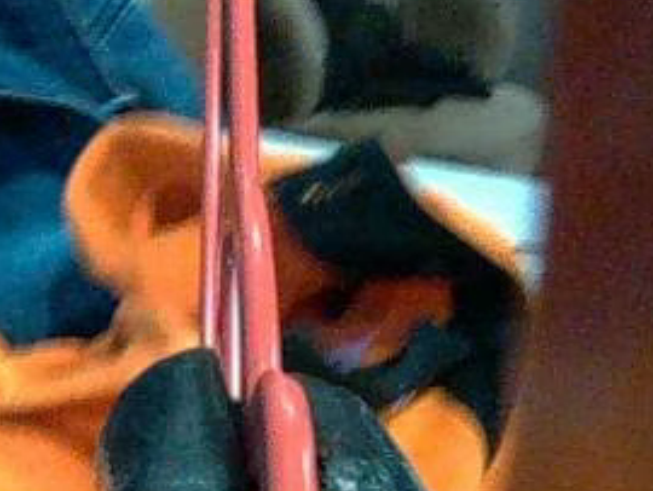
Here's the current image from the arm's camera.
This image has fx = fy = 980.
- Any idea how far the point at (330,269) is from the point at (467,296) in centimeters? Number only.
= 3.8
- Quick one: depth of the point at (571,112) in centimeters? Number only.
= 5.7
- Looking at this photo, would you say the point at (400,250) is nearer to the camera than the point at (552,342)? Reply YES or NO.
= NO.
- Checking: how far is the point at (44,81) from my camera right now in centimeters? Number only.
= 40.5
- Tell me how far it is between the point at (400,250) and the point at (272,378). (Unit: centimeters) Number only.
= 19.7
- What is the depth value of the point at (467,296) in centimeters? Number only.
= 27.6
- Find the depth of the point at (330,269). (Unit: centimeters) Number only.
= 27.6
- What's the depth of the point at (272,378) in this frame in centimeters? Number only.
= 8.2
